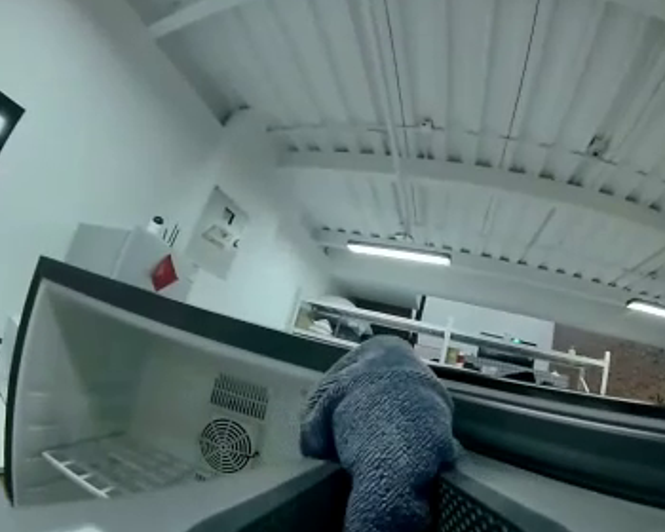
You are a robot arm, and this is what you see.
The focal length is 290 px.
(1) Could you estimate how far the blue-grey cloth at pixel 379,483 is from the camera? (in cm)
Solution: 5.6
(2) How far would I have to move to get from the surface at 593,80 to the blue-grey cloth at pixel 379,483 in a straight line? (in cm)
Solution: 203.0
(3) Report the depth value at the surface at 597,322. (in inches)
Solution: 97.9
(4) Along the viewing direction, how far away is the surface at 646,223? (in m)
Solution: 1.444
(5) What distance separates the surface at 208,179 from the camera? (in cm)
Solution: 215.0
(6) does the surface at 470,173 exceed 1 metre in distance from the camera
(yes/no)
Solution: Yes.
